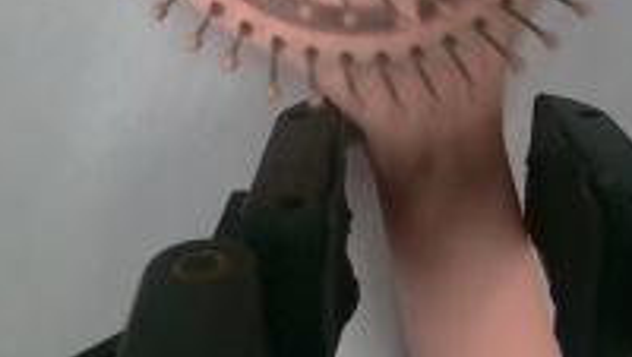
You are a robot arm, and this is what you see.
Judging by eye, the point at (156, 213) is 5.0 inches from the camera.
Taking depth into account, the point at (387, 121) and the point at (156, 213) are 2.2 inches apart.
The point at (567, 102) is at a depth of 3.6 inches.
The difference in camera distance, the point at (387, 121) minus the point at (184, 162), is -1.3 inches.
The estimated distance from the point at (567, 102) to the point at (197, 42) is 2.3 inches.
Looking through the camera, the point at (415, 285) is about 3.7 inches away.
